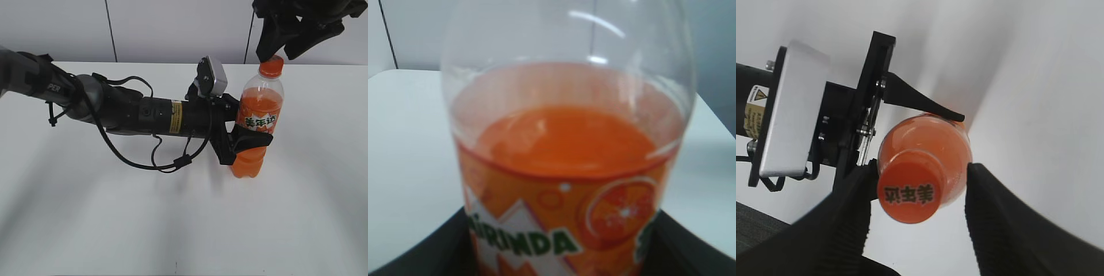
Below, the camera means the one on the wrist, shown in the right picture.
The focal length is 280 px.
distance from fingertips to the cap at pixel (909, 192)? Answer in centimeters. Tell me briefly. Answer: approx 0.6 centimeters
